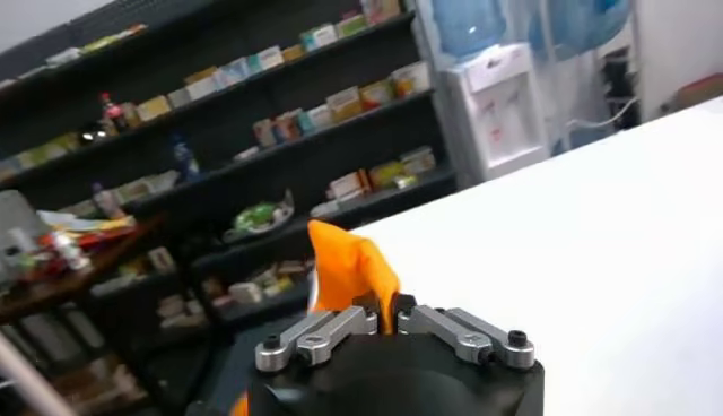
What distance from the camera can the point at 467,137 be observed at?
1.604 metres

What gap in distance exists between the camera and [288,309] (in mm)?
1978

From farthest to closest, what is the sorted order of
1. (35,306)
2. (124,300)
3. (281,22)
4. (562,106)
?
1. (124,300)
2. (562,106)
3. (281,22)
4. (35,306)

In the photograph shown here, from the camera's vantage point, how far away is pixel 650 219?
0.408 meters

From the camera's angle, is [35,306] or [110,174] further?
[110,174]

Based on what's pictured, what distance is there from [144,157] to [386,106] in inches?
49.14

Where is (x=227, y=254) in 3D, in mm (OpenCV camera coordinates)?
(-635, 193, 1761)

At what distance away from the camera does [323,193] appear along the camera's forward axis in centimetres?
192.7

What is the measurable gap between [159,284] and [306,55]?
1501 millimetres

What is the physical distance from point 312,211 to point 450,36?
0.965 metres

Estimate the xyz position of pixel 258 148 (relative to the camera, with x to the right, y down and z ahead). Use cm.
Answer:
(-50.5, -31.8, 181.5)

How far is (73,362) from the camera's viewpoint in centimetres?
207.3

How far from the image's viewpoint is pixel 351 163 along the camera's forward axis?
187.1cm

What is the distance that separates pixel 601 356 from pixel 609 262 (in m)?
0.122

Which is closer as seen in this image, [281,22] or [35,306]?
[35,306]

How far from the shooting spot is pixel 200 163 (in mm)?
1881

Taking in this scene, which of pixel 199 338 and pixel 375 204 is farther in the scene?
pixel 199 338

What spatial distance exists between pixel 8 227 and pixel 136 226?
89.1 centimetres

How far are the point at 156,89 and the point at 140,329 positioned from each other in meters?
1.394

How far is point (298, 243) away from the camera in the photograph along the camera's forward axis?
2009mm

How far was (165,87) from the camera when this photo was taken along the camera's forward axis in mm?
1731

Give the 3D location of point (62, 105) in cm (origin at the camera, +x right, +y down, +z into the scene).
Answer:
(-142.1, -51.3, 175.3)

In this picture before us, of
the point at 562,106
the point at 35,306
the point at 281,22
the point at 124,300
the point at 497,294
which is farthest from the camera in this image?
the point at 124,300
